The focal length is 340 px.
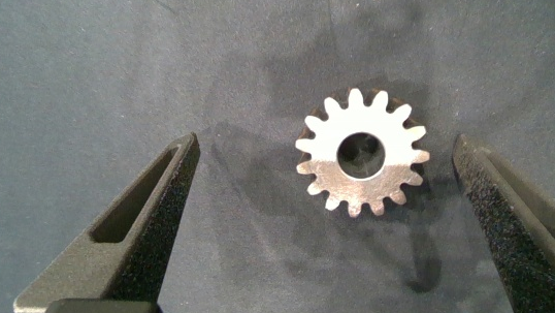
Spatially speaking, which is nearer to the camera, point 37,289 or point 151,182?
point 37,289

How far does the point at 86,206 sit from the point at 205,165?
0.201 feet

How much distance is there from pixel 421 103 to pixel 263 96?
0.060m

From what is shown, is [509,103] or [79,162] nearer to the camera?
[509,103]

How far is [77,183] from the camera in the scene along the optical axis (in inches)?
6.07

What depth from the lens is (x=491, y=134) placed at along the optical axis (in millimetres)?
121

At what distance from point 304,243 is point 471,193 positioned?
70 millimetres

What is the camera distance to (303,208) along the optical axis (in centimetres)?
14.0

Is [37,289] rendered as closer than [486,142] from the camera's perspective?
Yes

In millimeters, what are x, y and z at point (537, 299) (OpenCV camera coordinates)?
(61, 33, 73)

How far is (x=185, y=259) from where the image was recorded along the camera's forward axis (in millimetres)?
155

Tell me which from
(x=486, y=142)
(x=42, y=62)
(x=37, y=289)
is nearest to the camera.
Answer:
(x=37, y=289)

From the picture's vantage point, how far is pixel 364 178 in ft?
0.375

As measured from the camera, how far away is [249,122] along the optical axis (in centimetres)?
13.5

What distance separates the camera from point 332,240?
0.465 feet

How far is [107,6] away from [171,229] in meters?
0.093

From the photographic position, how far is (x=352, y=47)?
12.2cm

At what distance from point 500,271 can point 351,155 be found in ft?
0.195

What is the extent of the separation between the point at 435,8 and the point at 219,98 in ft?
0.285

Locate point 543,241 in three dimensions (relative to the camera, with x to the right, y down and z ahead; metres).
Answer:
(0.062, 0.020, 0.074)

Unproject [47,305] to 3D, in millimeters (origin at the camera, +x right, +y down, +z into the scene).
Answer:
(-43, 28, 65)

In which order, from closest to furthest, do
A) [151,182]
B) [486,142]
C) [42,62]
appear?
[151,182], [486,142], [42,62]

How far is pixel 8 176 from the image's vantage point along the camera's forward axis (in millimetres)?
159
